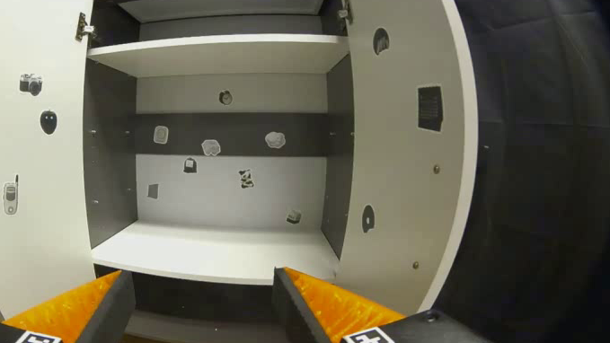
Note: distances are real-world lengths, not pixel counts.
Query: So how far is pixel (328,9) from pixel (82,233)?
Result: 66.9 centimeters.
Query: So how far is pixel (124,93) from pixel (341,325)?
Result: 62.7 centimeters.
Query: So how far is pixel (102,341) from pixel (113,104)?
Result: 54.2 centimeters.
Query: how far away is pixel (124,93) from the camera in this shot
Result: 48.2 centimeters.
